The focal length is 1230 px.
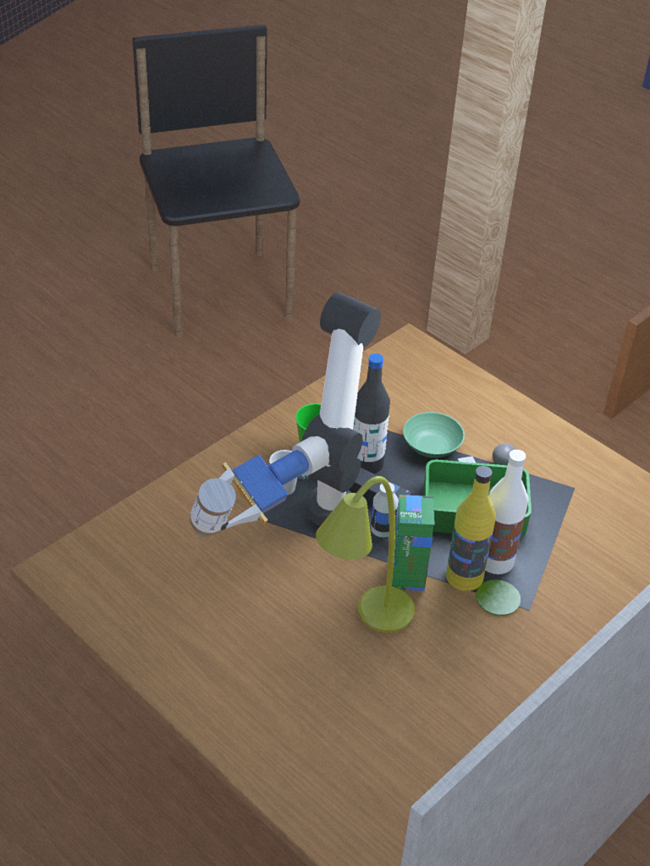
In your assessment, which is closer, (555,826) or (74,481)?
(555,826)

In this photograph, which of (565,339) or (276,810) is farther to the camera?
(565,339)

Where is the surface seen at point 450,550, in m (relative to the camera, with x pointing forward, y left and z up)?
(2.439, -0.249, -0.232)

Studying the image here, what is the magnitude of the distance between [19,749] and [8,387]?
51.63 inches

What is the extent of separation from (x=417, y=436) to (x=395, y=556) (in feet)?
1.499

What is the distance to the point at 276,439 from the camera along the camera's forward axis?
9.092 ft

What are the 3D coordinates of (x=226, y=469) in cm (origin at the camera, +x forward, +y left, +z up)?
(218.0, 17.4, -6.5)

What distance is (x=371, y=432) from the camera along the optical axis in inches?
102.82

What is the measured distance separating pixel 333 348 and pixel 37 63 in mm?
3676

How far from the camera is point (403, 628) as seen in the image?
238.9 centimetres

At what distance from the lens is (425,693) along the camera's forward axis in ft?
7.512

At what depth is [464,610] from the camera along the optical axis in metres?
2.437

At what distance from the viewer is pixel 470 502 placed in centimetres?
233.4

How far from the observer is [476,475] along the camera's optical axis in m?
2.290

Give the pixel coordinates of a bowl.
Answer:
(433, 434)

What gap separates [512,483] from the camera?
7.736ft

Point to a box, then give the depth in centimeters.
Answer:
[413, 541], 236.6 centimeters

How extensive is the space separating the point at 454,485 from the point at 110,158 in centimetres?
270.7

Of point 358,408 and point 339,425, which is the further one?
point 358,408
